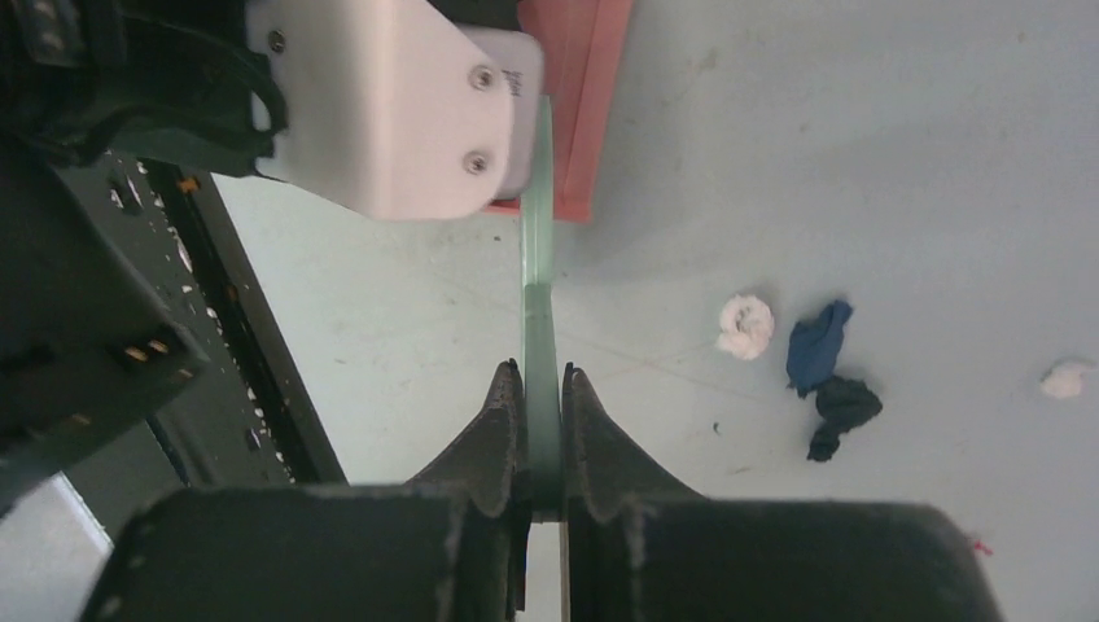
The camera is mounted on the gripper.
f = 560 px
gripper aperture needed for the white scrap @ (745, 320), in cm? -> 3.7 centimetres
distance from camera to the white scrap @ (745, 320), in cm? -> 35.5 centimetres
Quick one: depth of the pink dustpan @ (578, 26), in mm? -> 253 millimetres
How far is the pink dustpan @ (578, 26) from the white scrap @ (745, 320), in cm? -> 20.2 centimetres
